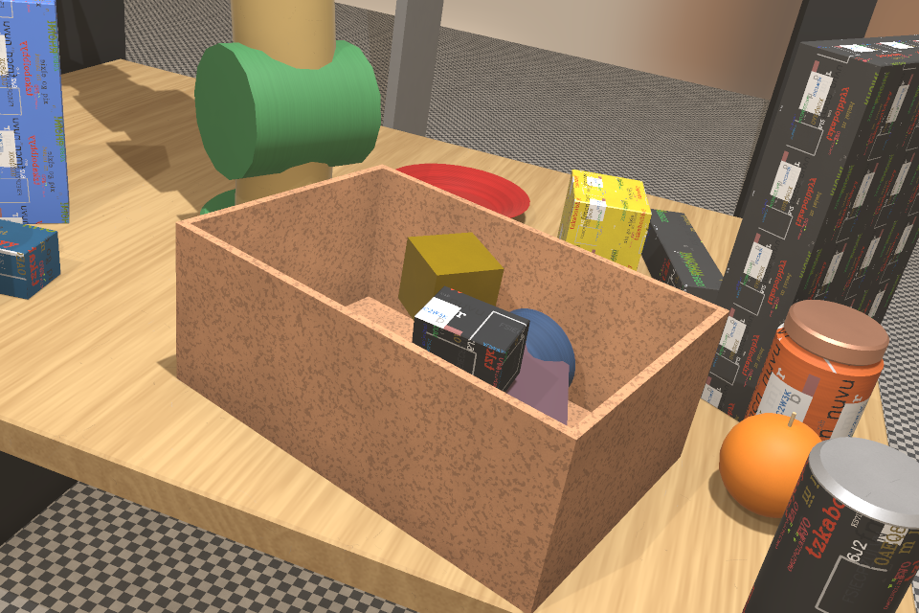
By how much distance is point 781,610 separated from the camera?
0.45 m

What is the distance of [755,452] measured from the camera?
21.84 inches

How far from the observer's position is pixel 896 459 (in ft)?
1.46

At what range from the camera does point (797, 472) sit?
546 millimetres

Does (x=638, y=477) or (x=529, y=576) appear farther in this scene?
(x=638, y=477)

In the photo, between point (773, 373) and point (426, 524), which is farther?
point (773, 373)

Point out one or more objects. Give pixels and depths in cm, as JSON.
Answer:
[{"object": "jar", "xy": [821, 368], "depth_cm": 57.7}, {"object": "box", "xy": [824, 202], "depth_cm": 58.9}]

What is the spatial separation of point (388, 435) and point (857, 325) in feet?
1.08

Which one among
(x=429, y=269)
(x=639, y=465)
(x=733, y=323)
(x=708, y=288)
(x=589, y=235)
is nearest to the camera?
(x=639, y=465)

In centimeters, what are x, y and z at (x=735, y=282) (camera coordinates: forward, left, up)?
(65.2, -20.4, 1.8)

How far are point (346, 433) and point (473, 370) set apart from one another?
0.09 metres

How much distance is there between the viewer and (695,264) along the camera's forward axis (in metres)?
0.83

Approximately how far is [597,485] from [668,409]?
0.09 m

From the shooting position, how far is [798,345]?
0.59 m

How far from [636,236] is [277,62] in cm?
31.9

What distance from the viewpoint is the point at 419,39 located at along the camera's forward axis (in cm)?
285.5

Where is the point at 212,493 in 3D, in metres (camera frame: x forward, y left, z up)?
(0.524, 0.147, -0.111)

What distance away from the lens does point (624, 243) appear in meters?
0.71
